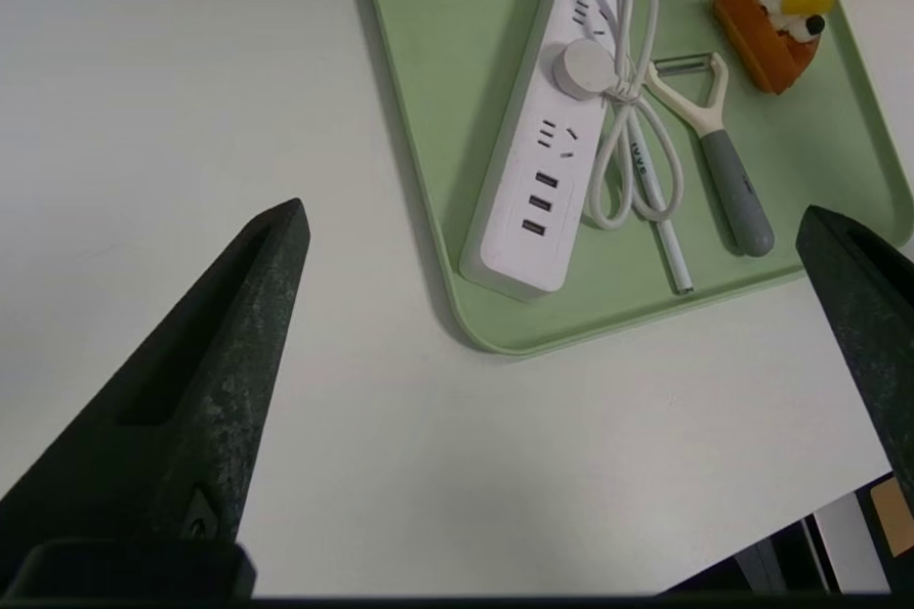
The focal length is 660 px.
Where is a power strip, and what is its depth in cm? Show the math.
Position in the image: (541, 162)
Edges: (510, 97), (602, 123)
Apparent size = sqrt((602 - 510)^2 + (123 - 97)^2) = 96 px
Real size ≈ 5.3 cm
Distance from the camera = focal length * real size / apparent size = 660 * 5.3 / 96 = 36.4 cm
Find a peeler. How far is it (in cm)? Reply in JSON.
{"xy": [737, 196], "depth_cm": 41.4}
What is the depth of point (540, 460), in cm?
34.2
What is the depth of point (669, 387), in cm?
38.2
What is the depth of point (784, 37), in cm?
44.6
